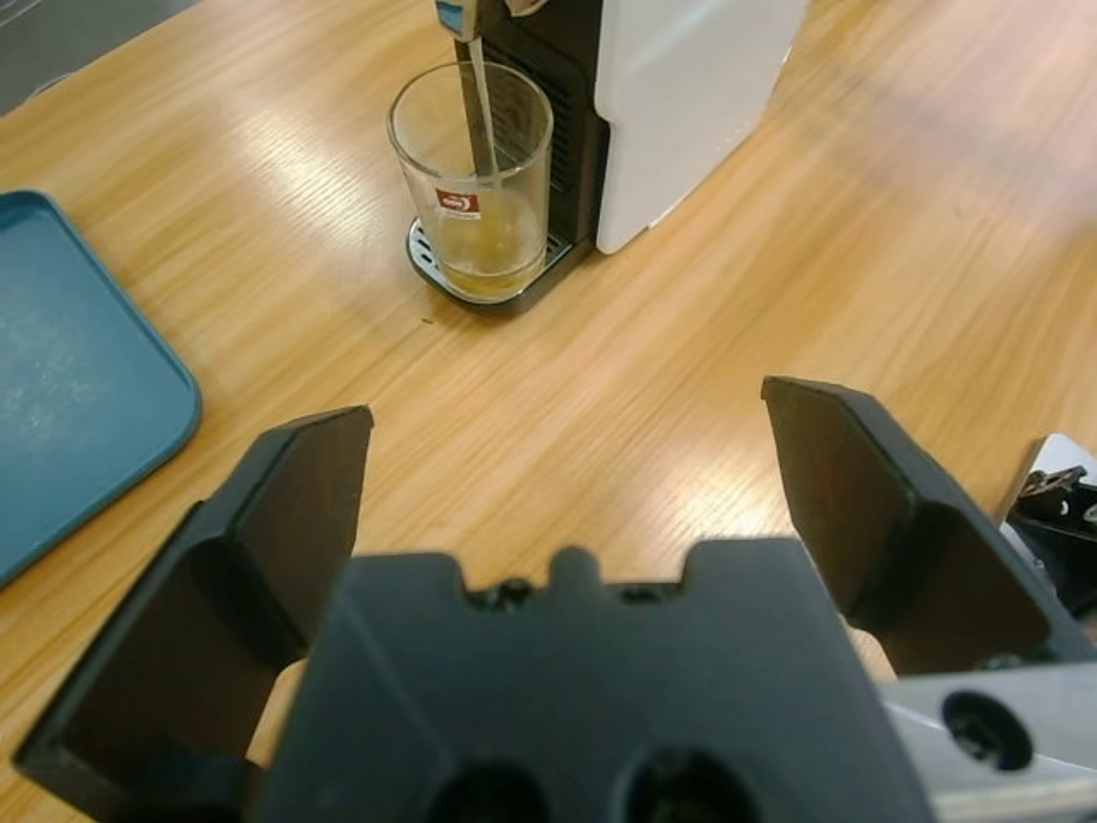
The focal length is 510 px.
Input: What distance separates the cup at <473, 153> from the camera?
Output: Around 11.2 inches.
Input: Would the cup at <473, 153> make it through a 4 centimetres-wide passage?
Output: No
